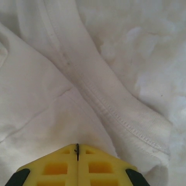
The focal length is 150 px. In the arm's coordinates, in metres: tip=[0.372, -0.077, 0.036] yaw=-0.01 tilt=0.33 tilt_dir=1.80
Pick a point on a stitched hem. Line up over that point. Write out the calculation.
Stitched hem: pixel (116, 116)
Going straight down, the gripper lands at: (81, 134)
Gap right in the picture ≈ 0.027 m
Gap up in the picture ≈ 0.016 m
Picture right, in the arm's axes = (cos(yaw), sin(yaw)) = (cos(-0.01), sin(-0.01)) = (1.000, -0.010)
Picture up, in the arm's axes = (-sin(yaw), cos(yaw)) = (0.010, 1.000)
Move = gap right · picture right + gap up · picture up = 0.027 · (1.000, -0.010) + 0.016 · (0.010, 1.000) = (0.027, 0.016) m
New position = tip + move = (0.372, -0.077) + (0.027, 0.016) = (0.399, -0.061) m
Distance to move = √(0.027² + 0.016²) = 0.031 m
Already lined up (within 0.02 m)? 0.031 ≥ 0.02, so no
